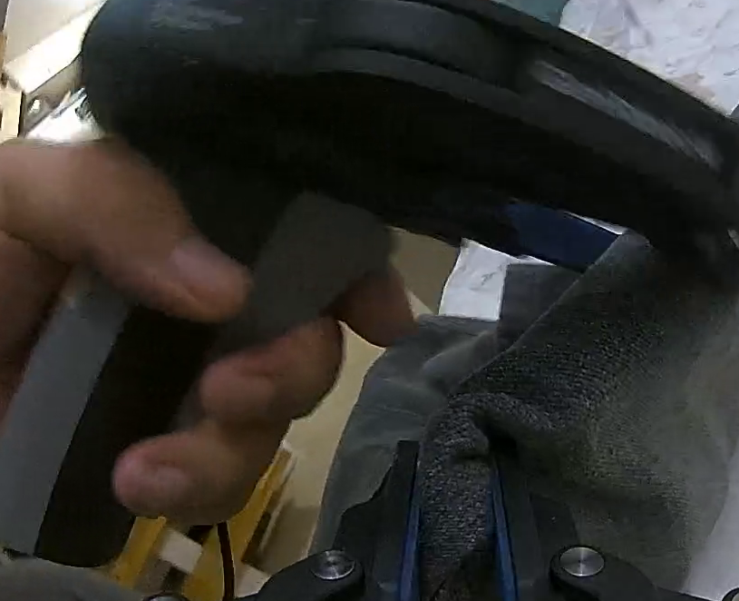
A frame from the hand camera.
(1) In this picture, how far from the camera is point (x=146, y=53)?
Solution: roughly 7.2 centimeters
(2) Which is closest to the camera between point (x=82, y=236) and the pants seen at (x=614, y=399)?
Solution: point (x=82, y=236)
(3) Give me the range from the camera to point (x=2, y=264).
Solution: roughly 9.1 centimeters
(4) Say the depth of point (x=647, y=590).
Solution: roughly 6.4 centimeters
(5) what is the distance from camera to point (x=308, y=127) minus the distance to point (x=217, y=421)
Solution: roughly -2.2 centimeters
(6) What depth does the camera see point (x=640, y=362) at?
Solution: roughly 12.1 centimeters
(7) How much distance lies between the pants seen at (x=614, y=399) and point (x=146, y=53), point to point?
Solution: roughly 11.6 centimeters
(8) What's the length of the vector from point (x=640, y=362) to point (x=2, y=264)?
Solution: roughly 14.0 centimeters
